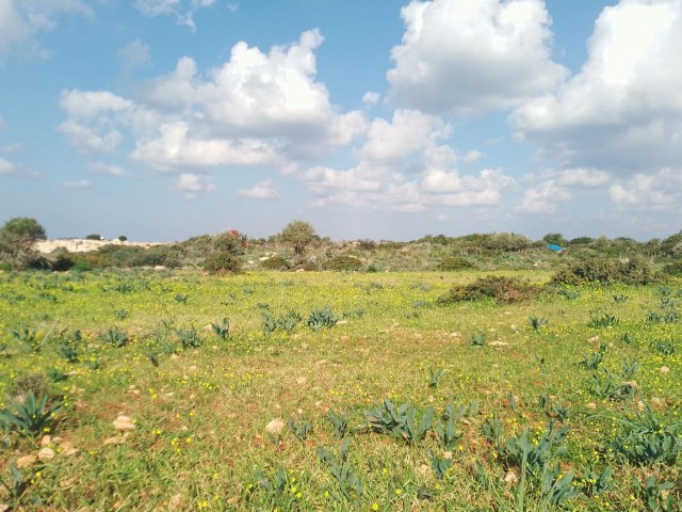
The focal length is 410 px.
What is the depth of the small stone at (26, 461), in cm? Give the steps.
Edge pixels: (16, 463), (37, 456)
True span ≈ 20.9 cm
Span in pixels = √((37 - 16)² + (463 - 456)²) = 22 px
Distance = focal length × true span / span in pixels = 410 × 20.9 / 22 = 389.5 cm
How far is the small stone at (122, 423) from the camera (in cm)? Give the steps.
Edge pixels: (112, 423), (135, 423)
True span ≈ 24.9 cm
Span in pixels = 135 - 112 = 23 px
Distance = focal length × true span / span in pixels = 410 × 24.9 / 23 = 443.9 cm
